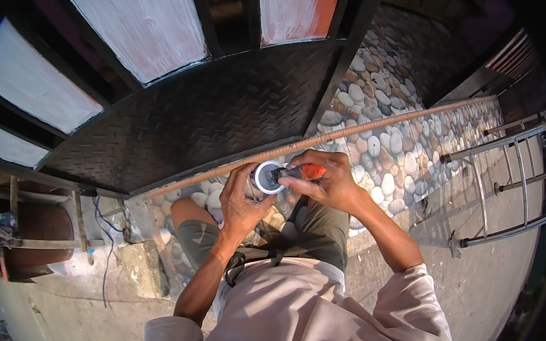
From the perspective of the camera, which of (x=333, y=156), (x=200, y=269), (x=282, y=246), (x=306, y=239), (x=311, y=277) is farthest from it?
(x=282, y=246)

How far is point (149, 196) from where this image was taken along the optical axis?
636mm

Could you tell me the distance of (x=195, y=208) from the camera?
60.5 centimetres

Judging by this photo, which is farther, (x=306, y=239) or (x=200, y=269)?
(x=306, y=239)

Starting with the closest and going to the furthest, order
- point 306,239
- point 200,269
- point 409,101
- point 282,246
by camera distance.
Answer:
point 200,269, point 306,239, point 282,246, point 409,101

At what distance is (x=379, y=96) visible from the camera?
2.504 ft

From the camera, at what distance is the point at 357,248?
28.54 inches

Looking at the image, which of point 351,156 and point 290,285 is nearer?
point 290,285

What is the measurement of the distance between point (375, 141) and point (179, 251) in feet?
2.975

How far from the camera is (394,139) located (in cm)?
75.3

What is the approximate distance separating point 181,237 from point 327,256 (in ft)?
1.421

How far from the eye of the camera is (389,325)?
0.182 m

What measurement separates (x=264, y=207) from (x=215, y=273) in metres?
0.152

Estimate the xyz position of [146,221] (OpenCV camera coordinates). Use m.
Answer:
(-0.513, 0.202, 0.665)

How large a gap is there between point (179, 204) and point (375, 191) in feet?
2.445

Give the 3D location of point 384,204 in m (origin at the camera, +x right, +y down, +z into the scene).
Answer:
(0.482, 0.139, 0.741)

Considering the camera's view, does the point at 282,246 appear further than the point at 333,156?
Yes

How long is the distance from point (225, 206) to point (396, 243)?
1.001ft

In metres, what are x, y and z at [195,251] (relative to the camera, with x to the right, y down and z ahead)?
(-0.220, 0.230, 0.496)

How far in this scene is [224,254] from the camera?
0.322 m

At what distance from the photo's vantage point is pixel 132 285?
57.3 cm

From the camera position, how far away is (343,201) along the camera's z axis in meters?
0.255

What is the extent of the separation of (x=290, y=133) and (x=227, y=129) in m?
0.230
